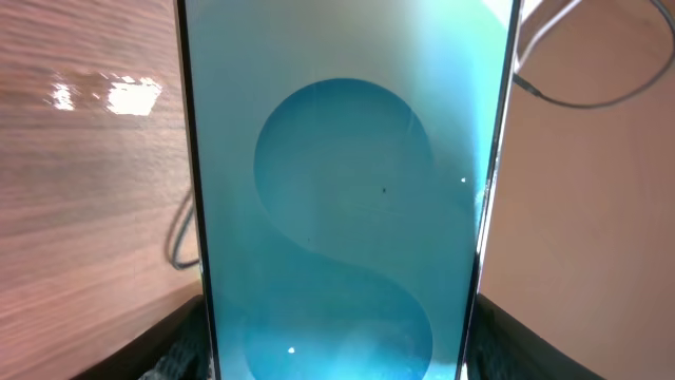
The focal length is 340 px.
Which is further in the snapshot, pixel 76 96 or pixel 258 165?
pixel 76 96

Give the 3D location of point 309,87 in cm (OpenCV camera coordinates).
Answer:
(-0.6, -2.1, 6.8)

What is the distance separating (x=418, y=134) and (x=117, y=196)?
17.0 cm

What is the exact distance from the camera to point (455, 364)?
0.088 metres

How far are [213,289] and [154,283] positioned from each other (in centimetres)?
25.5

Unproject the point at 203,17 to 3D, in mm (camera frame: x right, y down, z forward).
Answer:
(-25, -32, 63)

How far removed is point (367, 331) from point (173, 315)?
4.5cm

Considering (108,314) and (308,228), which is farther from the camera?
(108,314)

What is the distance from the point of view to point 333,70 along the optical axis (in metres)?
0.067

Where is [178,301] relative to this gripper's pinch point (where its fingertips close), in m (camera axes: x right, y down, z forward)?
(-0.172, 0.086, 0.273)

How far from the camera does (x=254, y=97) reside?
0.068 m

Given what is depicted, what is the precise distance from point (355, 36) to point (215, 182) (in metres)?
0.041

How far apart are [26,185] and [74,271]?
0.087 m

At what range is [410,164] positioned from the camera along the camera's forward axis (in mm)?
73

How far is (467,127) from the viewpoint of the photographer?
0.235 feet

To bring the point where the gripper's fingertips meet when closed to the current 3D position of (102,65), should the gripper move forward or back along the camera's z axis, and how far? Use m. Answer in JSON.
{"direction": "forward", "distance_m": 0.026}

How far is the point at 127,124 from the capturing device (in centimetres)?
14.7

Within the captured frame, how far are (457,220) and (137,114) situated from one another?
0.458 ft

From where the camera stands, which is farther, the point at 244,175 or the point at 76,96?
the point at 76,96

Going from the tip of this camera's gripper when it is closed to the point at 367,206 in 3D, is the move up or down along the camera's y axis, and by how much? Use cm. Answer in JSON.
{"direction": "up", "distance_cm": 3.0}

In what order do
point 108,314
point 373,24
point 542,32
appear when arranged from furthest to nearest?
point 542,32
point 108,314
point 373,24

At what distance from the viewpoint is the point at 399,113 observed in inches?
2.75

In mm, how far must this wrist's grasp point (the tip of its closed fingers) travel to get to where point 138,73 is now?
117

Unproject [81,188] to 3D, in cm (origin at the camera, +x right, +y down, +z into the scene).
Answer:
(-11.9, -0.1, 15.7)

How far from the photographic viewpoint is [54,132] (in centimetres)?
12.7

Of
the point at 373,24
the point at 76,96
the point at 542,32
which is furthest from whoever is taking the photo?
the point at 542,32

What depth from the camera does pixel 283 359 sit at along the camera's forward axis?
8.4cm
